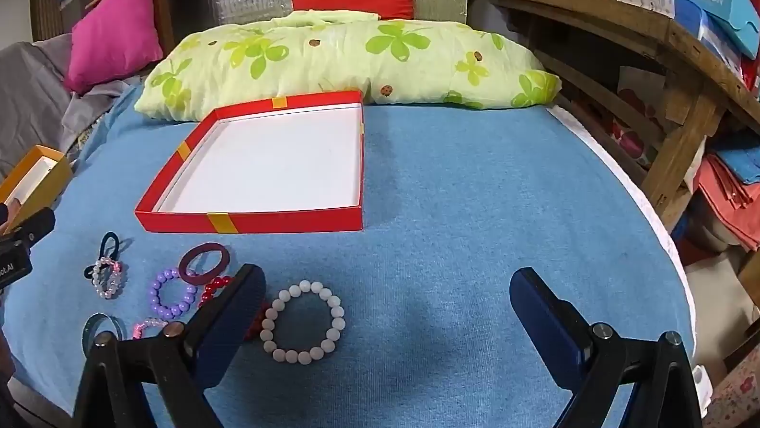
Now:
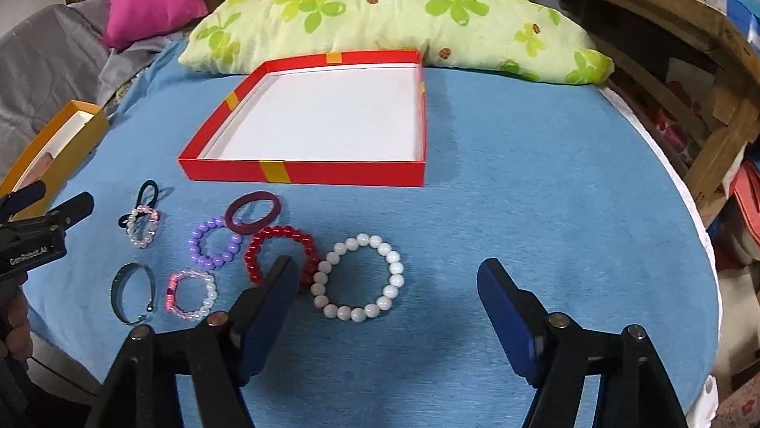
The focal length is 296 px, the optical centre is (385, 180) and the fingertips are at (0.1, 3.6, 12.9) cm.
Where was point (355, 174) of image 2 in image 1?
[297, 222]
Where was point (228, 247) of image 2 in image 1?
[184, 297]
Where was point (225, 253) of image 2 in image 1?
[181, 303]
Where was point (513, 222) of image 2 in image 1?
[455, 257]
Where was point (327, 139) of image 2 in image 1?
[271, 188]
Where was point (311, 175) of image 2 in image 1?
[255, 225]
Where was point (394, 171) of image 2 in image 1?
[333, 217]
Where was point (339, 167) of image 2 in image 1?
[279, 216]
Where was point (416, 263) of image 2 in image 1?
[357, 305]
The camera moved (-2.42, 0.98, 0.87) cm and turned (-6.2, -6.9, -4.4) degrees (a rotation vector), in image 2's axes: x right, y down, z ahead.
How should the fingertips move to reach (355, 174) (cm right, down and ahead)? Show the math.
Same point in image 1: (297, 222)
Lens distortion: too large to triangulate
Depth by eye ≈ 26.0 cm
Right of the camera = (x - centre x) * depth / focal length = (355 - 385) * 26.0 / 296 = -2.6 cm
Down from the camera = (y - centre y) * depth / focal length = (174 - 180) * 26.0 / 296 = -0.5 cm
Offset = (right, down, depth) - fingertips = (-2.6, -0.5, 26.0) - (0.1, 3.6, 12.9) = (-2.7, -4.1, 13.1) cm
Between the fingers? no
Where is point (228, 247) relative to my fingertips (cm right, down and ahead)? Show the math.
Same point in image 1: (184, 297)
Lens distortion: too large to triangulate
Depth by eye ≈ 21.6 cm
Right of the camera ≈ -13.0 cm
Down from the camera ≈ 5.5 cm
Offset = (right, down, depth) - fingertips = (-13.0, 5.5, 21.6) - (0.1, 3.6, 12.9) = (-13.1, 1.9, 8.7) cm
Between the fingers? no
